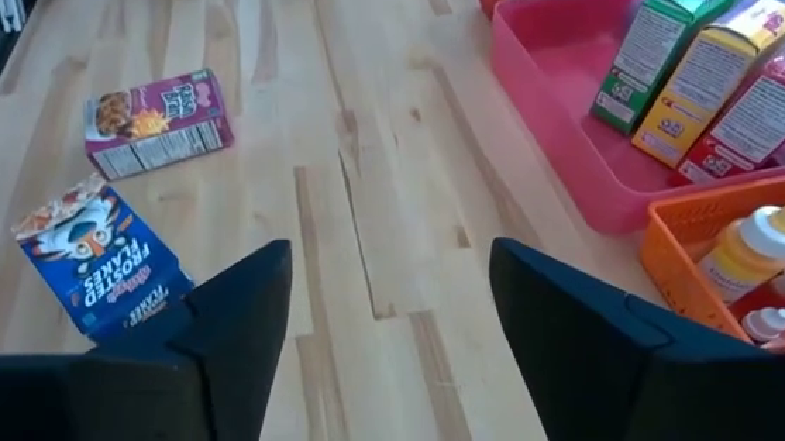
**Question:** Is a left pan the correct fix for the purple Raisin Bran box at x=158, y=123 being off-centre?
**Answer:** yes

**Question:** To push the small red-ended carton at x=765, y=114 off the nearer of the photo's left and right edges, which side of it do I poke, right or left?
**Answer:** left

